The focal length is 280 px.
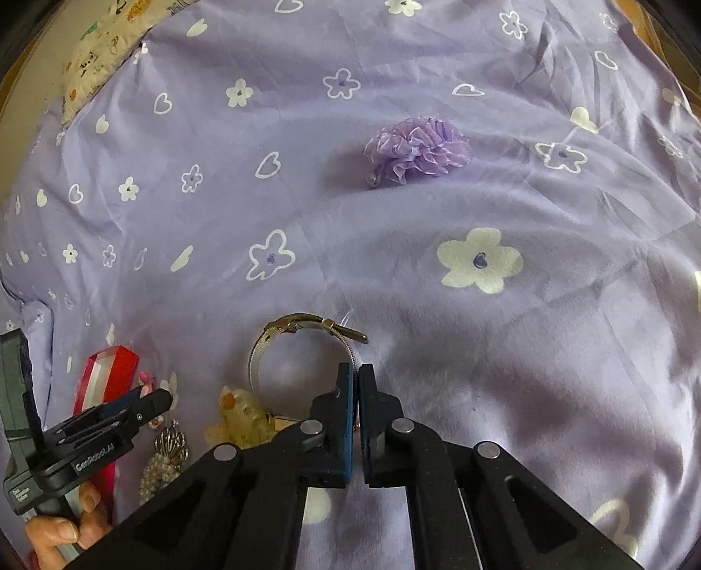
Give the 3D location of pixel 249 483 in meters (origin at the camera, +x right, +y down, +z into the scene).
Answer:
(-0.028, 0.055, 0.060)

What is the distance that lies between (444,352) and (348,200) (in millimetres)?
132

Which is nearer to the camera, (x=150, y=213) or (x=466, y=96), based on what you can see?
(x=466, y=96)

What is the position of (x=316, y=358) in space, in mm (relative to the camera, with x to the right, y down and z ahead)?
(-17, 37, 138)

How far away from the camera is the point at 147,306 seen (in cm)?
26.3

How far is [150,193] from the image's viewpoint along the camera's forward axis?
0.349 metres

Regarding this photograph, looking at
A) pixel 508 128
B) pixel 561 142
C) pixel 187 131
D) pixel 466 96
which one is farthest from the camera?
pixel 187 131

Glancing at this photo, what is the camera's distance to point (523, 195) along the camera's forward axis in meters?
0.142

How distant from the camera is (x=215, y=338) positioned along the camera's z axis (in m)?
0.179

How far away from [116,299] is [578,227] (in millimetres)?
566

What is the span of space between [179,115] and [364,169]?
32.6 centimetres

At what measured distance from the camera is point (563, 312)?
91 millimetres

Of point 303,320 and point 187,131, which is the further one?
point 187,131

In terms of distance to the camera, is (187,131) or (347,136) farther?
(187,131)

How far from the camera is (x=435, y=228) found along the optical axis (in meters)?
0.153

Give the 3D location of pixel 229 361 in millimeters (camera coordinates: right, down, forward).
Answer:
(-77, 48, 161)

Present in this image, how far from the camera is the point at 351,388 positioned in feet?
0.337

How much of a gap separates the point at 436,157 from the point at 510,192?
54 millimetres

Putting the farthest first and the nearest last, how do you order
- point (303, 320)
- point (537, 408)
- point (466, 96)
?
point (466, 96) > point (303, 320) > point (537, 408)

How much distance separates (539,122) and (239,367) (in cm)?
32.9

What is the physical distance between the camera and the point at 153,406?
16.2 centimetres

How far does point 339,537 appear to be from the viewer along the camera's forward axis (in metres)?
0.082

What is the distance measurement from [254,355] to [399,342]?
2.95 inches
